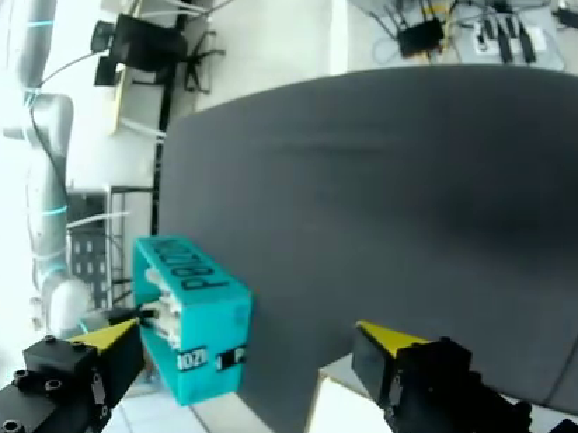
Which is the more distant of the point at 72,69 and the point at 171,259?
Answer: The point at 72,69
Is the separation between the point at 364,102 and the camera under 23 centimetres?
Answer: No
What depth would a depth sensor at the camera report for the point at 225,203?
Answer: 67.3 centimetres
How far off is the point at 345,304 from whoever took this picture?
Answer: 41.7 centimetres
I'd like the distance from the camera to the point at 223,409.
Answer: 222.4 centimetres
